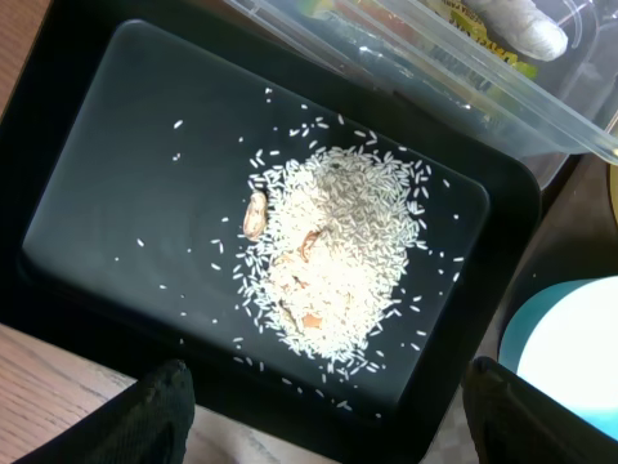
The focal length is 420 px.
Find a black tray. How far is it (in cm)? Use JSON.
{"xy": [48, 282], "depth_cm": 24.7}
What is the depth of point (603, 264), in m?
0.267
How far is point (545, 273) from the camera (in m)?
0.265
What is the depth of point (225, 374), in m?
0.251
